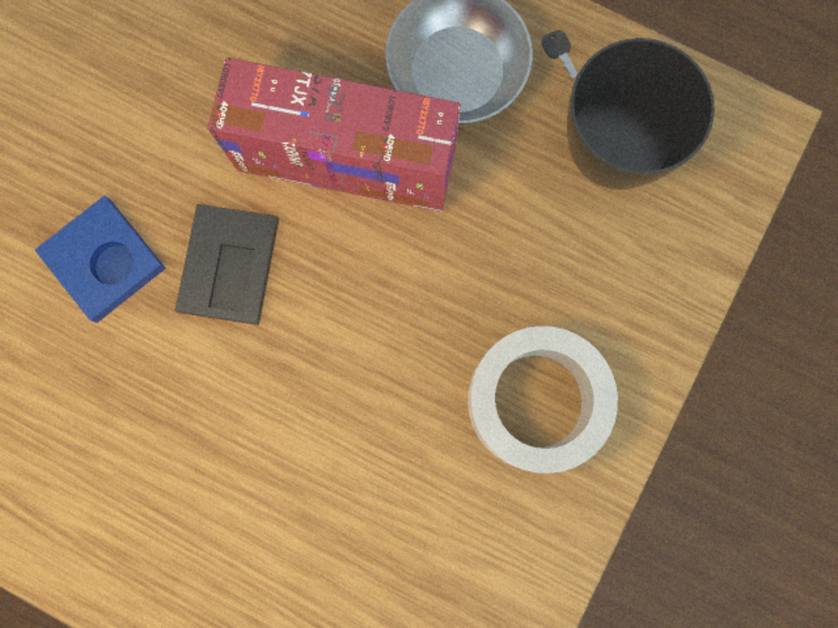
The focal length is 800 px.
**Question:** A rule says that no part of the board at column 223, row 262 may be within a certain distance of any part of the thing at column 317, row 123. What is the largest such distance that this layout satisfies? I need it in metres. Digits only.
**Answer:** 0.034

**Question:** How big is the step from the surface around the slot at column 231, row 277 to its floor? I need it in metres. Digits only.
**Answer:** 0.006

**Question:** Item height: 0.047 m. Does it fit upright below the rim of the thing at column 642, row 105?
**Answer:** yes

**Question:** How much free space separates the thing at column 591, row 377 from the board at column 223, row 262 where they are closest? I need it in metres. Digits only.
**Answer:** 0.184

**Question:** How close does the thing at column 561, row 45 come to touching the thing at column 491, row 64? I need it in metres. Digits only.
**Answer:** 0.031

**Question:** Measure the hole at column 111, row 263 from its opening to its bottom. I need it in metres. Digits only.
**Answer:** 0.013

